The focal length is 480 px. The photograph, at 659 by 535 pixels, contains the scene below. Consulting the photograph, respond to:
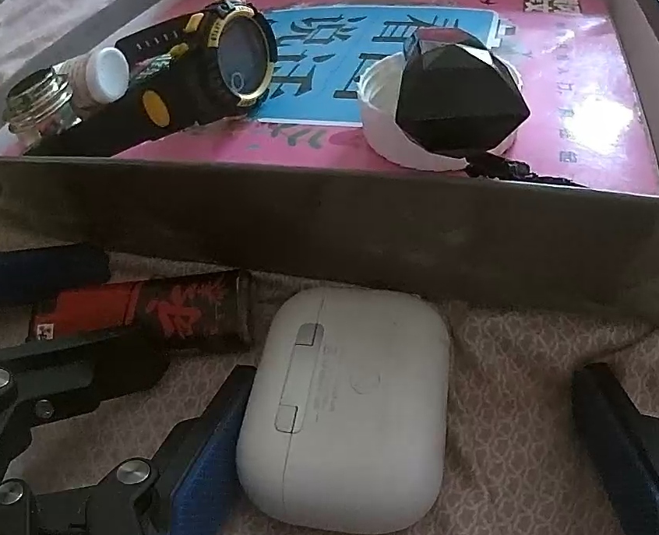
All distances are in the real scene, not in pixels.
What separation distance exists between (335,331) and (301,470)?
0.105 ft

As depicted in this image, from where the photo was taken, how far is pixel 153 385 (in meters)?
0.119

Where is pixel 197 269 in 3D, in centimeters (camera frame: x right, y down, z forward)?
(-3.9, 0.1, 13.8)

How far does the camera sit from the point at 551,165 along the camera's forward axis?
125 millimetres

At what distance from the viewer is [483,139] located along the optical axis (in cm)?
8.2

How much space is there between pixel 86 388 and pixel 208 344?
0.115 feet

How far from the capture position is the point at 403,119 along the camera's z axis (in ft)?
0.257

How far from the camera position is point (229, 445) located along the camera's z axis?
9.3 cm

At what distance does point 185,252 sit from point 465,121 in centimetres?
9.0

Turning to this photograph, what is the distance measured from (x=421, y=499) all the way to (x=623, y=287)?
0.204 ft

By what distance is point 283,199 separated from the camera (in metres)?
0.103

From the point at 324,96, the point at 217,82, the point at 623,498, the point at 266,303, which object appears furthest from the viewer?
the point at 324,96

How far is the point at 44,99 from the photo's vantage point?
17.5 cm

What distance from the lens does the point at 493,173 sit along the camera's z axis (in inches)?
4.31

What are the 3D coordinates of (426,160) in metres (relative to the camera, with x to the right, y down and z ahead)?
(0.027, -0.031, 0.132)

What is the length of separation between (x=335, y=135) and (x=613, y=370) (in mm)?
110

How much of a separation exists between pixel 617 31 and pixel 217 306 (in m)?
0.208

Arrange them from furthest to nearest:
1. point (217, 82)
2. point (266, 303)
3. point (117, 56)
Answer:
point (117, 56) > point (217, 82) > point (266, 303)

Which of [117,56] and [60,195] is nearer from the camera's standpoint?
[60,195]

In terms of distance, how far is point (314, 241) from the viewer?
112 millimetres

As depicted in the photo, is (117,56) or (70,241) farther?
(117,56)

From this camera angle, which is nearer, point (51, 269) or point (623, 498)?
point (623, 498)

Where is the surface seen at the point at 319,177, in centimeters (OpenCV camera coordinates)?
(-0.2, -1.8, 9.4)
